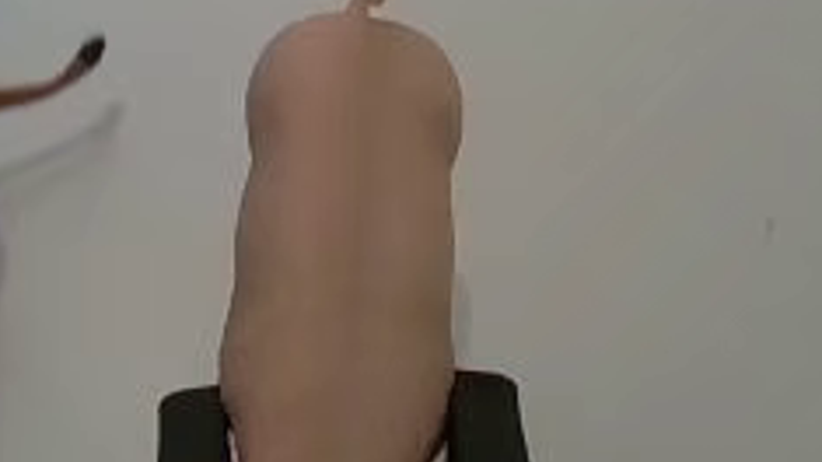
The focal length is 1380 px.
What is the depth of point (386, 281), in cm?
16.7
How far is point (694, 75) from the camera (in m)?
0.27
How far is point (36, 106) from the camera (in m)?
0.26
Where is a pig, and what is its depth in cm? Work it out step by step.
Position in the image: (341, 313)
Edges: (226, 338), (450, 340)
Size in the image = sqrt((450 - 226)^2 + (340 - 338)^2) = 224 px
True size ≈ 2.7 cm
Distance = focal length * true size / size in the image = 1380 * 2.7 / 224 = 16.6 cm
